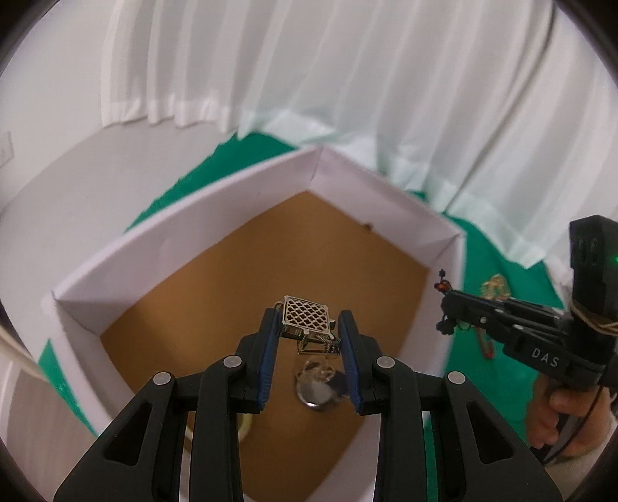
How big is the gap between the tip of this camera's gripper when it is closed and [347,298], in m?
0.163

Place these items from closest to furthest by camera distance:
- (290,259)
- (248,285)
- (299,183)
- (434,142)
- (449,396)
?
1. (449,396)
2. (248,285)
3. (290,259)
4. (299,183)
5. (434,142)

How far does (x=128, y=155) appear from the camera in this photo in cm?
41.0

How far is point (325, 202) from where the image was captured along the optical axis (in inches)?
15.90

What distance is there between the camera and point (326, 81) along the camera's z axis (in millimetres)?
438

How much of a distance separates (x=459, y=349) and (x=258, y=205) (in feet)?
1.168

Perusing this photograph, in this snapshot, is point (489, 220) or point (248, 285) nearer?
point (248, 285)

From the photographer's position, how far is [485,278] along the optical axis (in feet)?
1.323

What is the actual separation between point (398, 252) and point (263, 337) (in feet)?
1.087

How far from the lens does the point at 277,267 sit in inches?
11.33

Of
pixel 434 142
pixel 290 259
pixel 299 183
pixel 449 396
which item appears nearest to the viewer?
pixel 449 396

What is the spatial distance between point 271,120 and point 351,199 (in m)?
0.332

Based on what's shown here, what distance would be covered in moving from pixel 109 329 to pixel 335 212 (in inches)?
14.34

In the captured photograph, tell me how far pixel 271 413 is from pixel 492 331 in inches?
7.55

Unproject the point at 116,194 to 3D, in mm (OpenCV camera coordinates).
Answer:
(-351, -112, 325)

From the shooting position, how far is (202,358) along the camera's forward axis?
0.628ft

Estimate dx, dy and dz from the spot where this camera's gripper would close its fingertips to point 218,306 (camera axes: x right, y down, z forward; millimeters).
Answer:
(-91, 18, 102)

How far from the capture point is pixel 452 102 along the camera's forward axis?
0.377 meters

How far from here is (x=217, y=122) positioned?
0.559 meters

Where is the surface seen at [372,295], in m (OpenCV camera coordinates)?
(0.086, 0.051, 0.299)

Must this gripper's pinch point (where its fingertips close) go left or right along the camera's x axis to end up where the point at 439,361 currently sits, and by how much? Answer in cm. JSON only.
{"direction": "right", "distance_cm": 11.4}

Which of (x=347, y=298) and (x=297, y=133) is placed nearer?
(x=347, y=298)

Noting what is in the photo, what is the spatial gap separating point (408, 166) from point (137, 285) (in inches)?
22.74

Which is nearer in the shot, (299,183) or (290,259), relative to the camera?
(290,259)

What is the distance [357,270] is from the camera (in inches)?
12.65

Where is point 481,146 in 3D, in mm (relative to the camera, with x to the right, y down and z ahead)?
(417, -259, 406)

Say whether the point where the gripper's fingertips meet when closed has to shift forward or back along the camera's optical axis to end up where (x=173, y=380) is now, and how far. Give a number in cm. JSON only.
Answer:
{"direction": "back", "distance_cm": 6.7}
